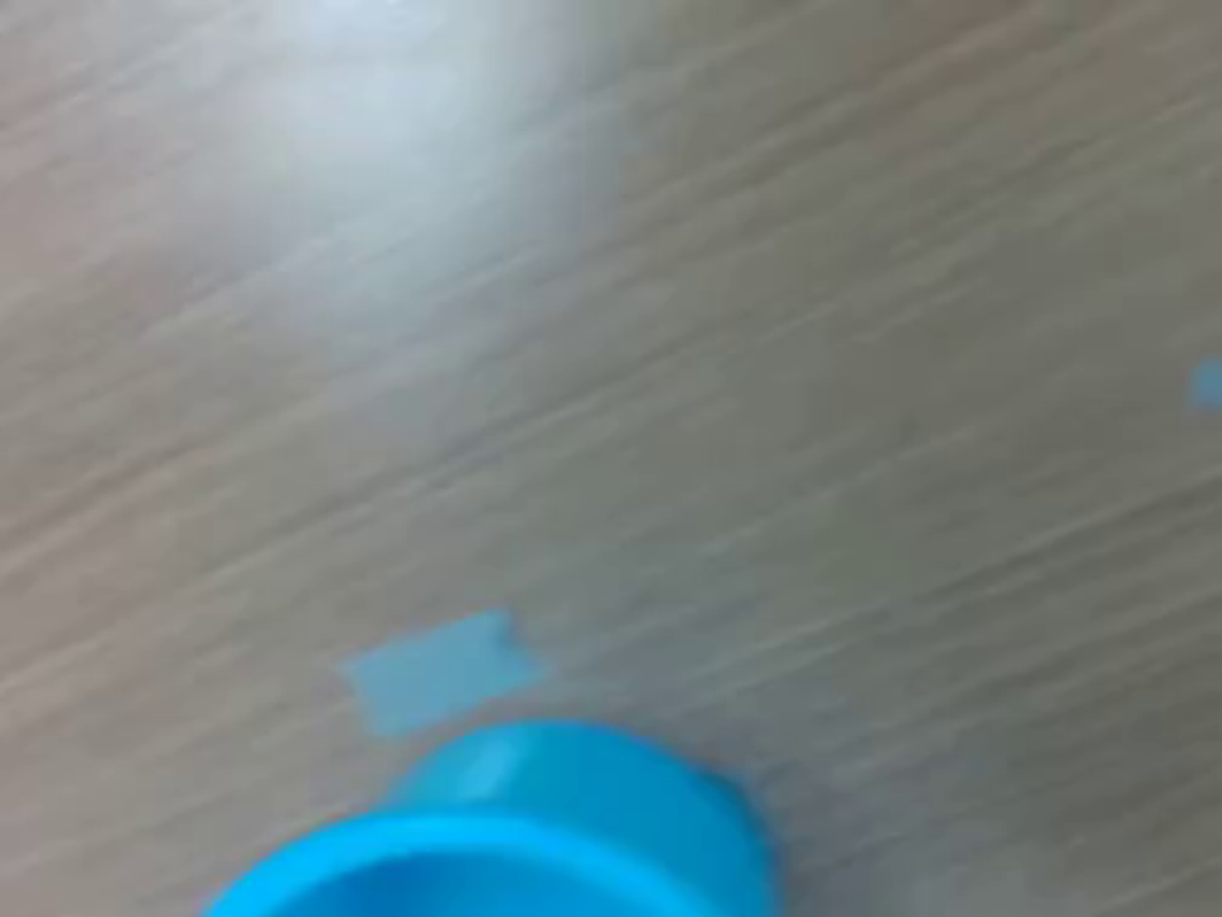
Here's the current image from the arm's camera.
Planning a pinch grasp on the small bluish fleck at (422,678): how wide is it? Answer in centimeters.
About 1.7 centimeters

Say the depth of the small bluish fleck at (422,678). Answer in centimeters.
About 28.1 centimeters

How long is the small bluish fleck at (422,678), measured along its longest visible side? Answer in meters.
About 0.032 meters

